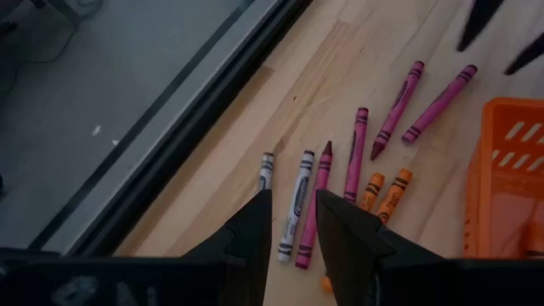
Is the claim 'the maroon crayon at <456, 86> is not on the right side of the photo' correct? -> no
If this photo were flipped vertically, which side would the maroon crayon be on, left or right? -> right
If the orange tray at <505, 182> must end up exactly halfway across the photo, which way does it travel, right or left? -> left
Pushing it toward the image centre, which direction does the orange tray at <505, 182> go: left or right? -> left
